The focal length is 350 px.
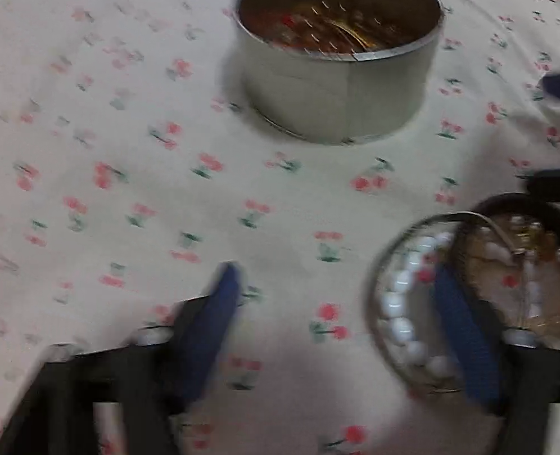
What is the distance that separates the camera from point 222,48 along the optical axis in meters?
0.180

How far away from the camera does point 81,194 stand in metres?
0.158

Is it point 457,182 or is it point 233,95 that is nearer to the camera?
point 457,182

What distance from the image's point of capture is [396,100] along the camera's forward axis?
13.5 centimetres

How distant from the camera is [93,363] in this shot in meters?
0.079

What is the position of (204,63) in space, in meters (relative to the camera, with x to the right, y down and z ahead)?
(-0.045, -0.090, 0.176)

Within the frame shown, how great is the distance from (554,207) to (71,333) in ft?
0.733

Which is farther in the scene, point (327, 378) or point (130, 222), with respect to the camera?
point (130, 222)

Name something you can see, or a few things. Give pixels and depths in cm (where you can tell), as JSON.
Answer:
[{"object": "white bead bracelet", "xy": [405, 320]}, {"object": "round metal tin", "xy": [338, 55]}, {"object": "cherry-print bedspread", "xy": [54, 151], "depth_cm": 16.6}]

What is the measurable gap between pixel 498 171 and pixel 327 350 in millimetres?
113

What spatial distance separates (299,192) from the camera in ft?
0.475

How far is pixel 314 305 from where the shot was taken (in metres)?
0.126

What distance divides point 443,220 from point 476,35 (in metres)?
0.132

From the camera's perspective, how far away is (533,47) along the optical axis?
0.525 ft

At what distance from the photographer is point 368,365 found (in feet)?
0.363

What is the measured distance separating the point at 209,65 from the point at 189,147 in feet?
0.178

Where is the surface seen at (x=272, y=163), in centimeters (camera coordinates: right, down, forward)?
(-0.3, -2.8, 15.0)

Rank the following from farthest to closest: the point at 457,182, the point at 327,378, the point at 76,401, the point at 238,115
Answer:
the point at 238,115 > the point at 457,182 > the point at 327,378 > the point at 76,401
